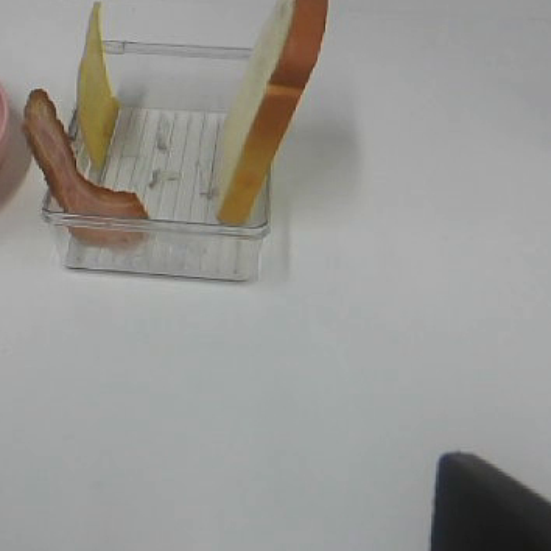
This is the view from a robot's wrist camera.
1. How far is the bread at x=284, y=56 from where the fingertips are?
Approximately 34.9 cm
